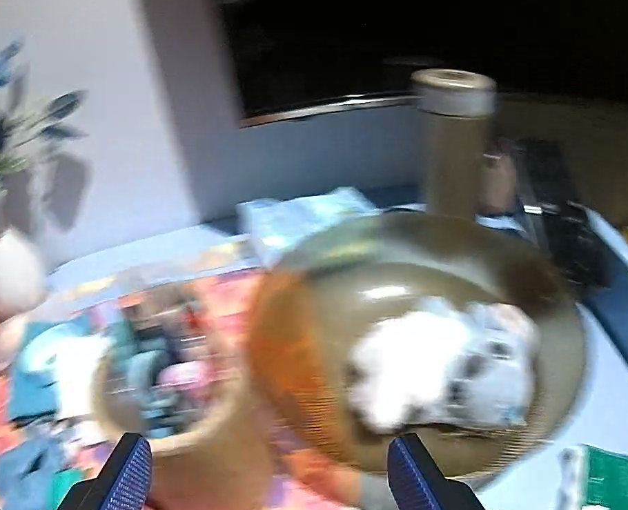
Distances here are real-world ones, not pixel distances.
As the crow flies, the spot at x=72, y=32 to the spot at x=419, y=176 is 495 mm.
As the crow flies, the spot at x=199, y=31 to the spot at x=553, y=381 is 491 mm.
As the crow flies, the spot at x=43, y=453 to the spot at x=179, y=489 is 170 mm.
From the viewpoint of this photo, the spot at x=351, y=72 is 398 mm away.
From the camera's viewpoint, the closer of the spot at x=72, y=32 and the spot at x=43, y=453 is the spot at x=43, y=453.
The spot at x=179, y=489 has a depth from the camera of 198 mm.
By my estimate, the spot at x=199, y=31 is 433 mm from the camera.
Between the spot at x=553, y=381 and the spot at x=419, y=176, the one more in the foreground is the spot at x=553, y=381.
